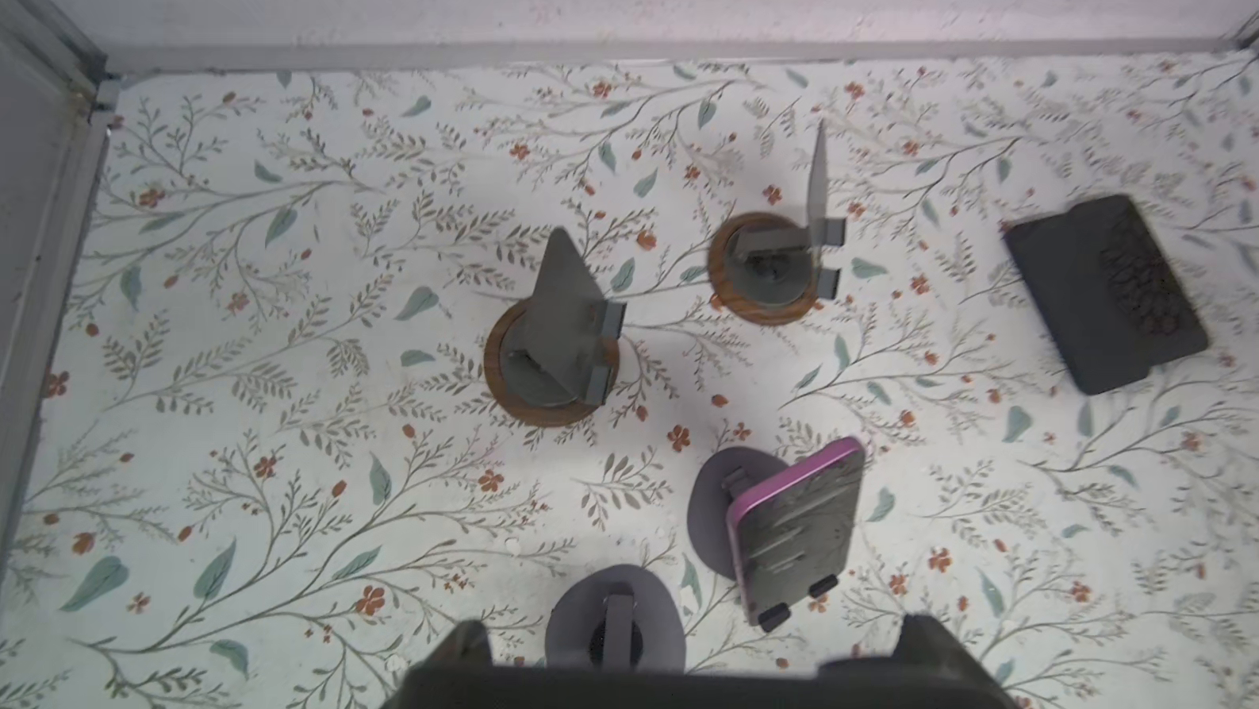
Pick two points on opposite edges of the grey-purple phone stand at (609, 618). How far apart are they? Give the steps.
True span ≈ 8.0 cm
Opposite edges: (548, 619), (679, 617)
Apparent span = √((679 - 548)² + (619 - 617)²) = 131 px
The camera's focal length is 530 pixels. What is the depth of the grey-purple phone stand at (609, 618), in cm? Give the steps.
Depth = focal length · true span / apparent span = 530 · 8.0 / 131 = 32.4 cm
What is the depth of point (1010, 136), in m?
0.515
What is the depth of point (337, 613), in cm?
31.6
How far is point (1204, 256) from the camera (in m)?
0.495
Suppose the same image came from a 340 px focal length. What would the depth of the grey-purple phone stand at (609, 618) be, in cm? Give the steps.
Depth = focal length · true span / apparent span = 340 · 8.0 / 131 = 20.8 cm
